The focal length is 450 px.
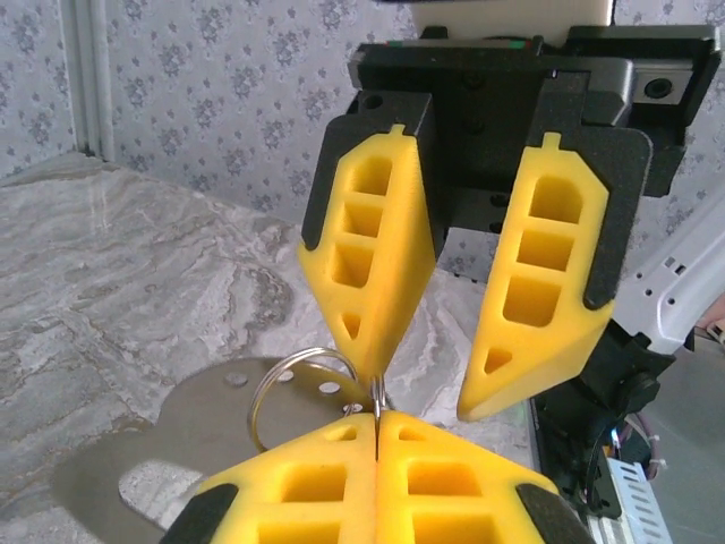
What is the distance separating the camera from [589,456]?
43.4cm

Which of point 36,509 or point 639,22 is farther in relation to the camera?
point 639,22

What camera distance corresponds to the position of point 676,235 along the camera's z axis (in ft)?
1.263

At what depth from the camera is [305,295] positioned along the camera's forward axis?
0.555m

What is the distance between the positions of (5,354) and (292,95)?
0.491m

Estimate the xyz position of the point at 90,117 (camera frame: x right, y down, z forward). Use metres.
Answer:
(-0.458, -0.256, 0.724)

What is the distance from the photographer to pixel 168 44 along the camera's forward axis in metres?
0.666

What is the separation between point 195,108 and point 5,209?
303 millimetres

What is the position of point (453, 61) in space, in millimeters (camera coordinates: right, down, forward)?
(23, -57, 120)

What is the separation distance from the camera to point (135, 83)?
706 mm

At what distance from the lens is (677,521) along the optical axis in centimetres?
42.1

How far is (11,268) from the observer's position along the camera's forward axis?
465 millimetres

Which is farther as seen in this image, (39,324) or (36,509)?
(39,324)

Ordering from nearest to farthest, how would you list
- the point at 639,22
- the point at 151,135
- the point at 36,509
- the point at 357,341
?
1. the point at 357,341
2. the point at 36,509
3. the point at 639,22
4. the point at 151,135

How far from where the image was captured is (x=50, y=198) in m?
0.582

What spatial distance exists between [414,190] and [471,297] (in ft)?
1.819

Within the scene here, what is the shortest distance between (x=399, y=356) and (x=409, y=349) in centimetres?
2.0
